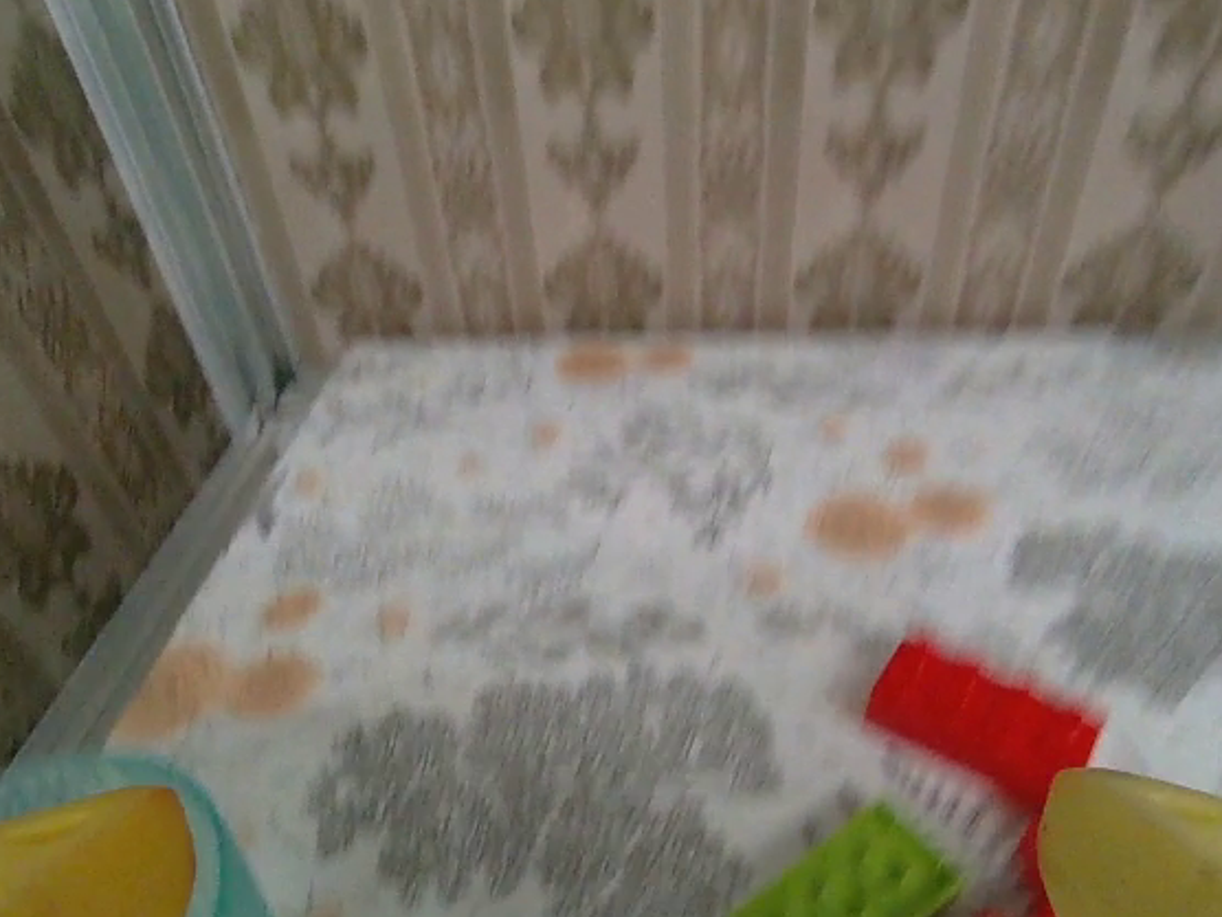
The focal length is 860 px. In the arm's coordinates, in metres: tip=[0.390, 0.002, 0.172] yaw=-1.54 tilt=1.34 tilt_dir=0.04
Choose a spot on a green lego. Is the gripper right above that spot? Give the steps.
Green lego: pixel (842, 911)
Where the gripper would land: below the image
Offset right in the image ≈ 0.053 m
Offset up in the image ≈ 0.060 m
Image right, in the arm's axes = (cos(yaw), sin(yaw)) = (cos(-1.54), sin(-1.54)) = (0.031, -1.000)
Image up, in the arm's axes = (-sin(yaw), cos(yaw)) = (1.000, 0.031)
Move = offset right · image right + offset up · image up = 0.053 · (0.031, -1.000) + 0.060 · (1.000, 0.031) = (0.062, -0.051) m
New position = tip + move = (0.390, 0.002) + (0.062, -0.051) = (0.452, -0.049) m
Distance to move = √(0.062² + (-0.051)²) = 0.080 m
Lined up (within 0.02 m)? 0.080 ≥ 0.02, so no
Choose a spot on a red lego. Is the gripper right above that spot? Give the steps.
Red lego: pixel (979, 717)
Where the gripper would land: below the image
Offset right in the image ≈ 0.105 m
Offset up in the image ≈ 0.113 m
Image right, in the arm's axes = (cos(yaw), sin(yaw)) = (cos(-1.54), sin(-1.54)) = (0.031, -1.000)
Image up, in the arm's axes = (-sin(yaw), cos(yaw)) = (1.000, 0.031)
Move = offset right · image right + offset up · image up = 0.105 · (0.031, -1.000) + 0.113 · (1.000, 0.031) = (0.116, -0.101) m
New position = tip + move = (0.390, 0.002) + (0.116, -0.101) = (0.506, -0.099) m
Distance to move = √(0.116² + (-0.101)²) = 0.154 m
Lined up (within 0.02 m)? 0.154 ≥ 0.02, so no
